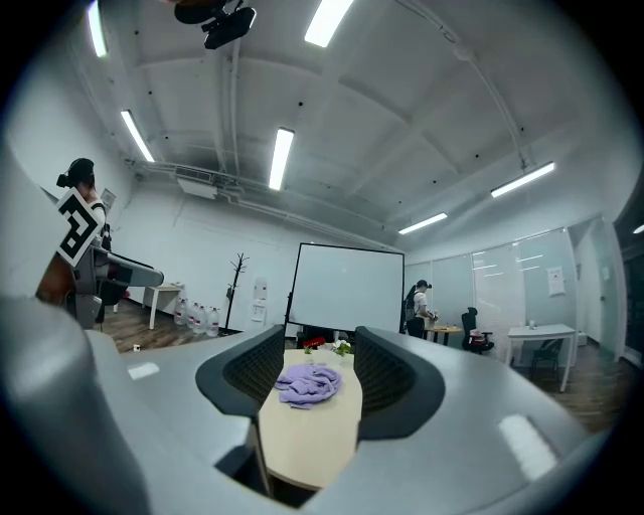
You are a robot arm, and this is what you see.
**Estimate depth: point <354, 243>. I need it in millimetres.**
The camera is 4214 mm from point <354, 243>.

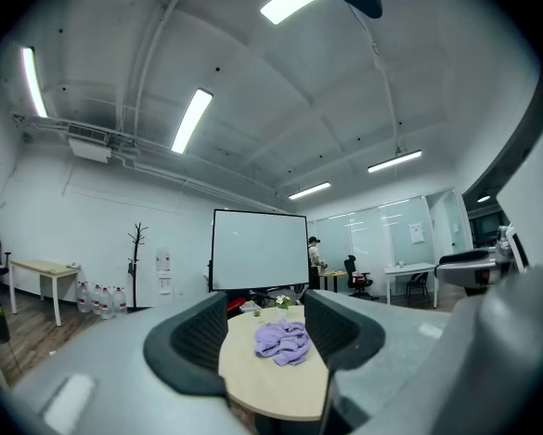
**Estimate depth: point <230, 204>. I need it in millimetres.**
The camera is 3892 mm from point <230, 204>.

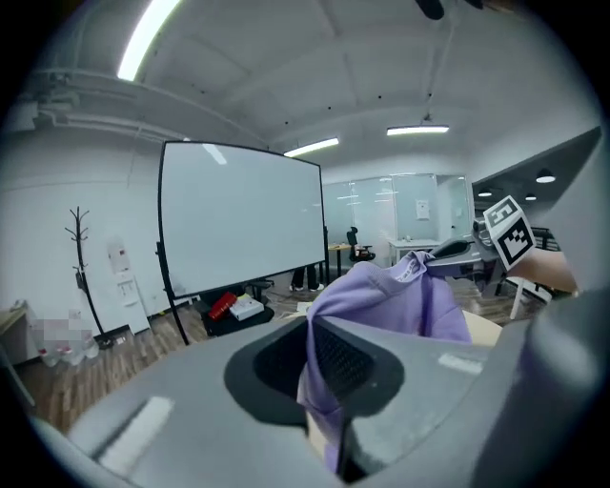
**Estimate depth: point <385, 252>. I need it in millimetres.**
The camera is 3317 mm from point <385, 252>.

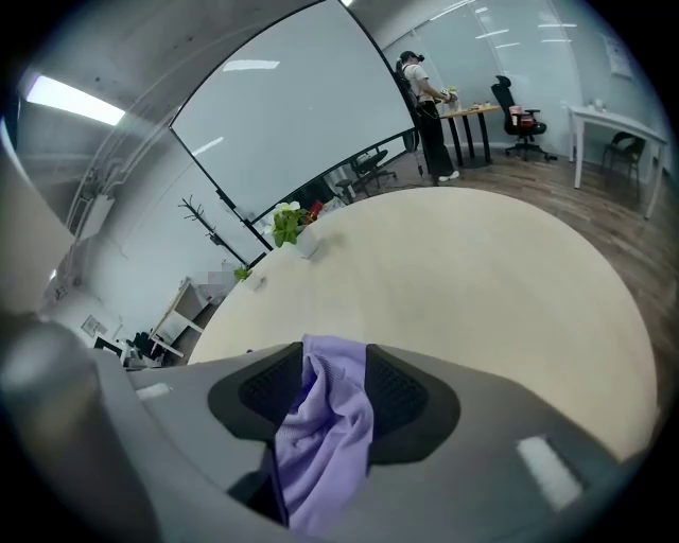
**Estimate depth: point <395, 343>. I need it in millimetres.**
The camera is 172 mm from point <395, 343>.

